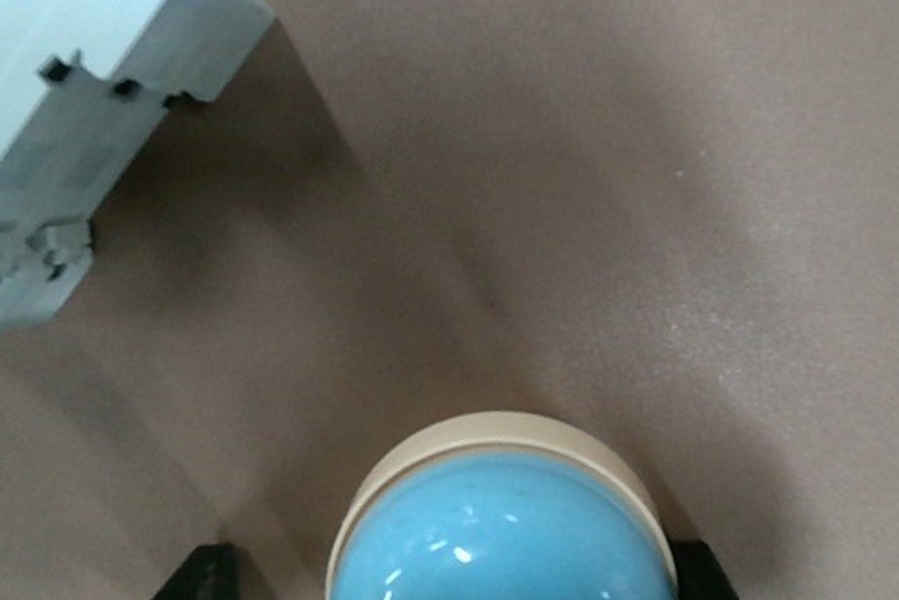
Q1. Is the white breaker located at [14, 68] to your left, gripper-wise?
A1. Yes

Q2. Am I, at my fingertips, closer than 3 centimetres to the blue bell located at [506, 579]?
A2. No

